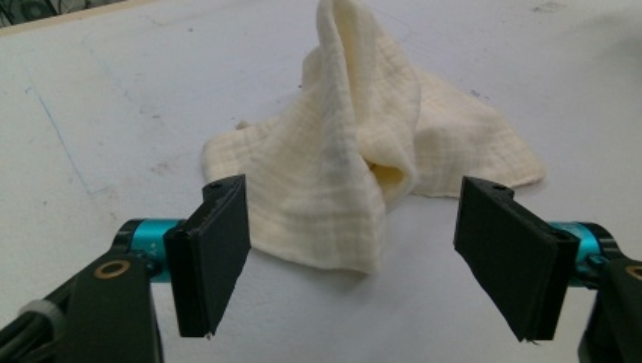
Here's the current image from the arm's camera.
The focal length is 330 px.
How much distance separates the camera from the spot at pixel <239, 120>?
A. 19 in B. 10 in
B
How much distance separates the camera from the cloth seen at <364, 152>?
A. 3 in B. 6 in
B
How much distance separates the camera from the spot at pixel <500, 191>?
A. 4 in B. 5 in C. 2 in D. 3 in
A
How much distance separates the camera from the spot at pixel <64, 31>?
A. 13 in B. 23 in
A
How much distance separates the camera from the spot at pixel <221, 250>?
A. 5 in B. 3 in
B
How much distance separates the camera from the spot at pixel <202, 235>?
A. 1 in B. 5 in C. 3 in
C
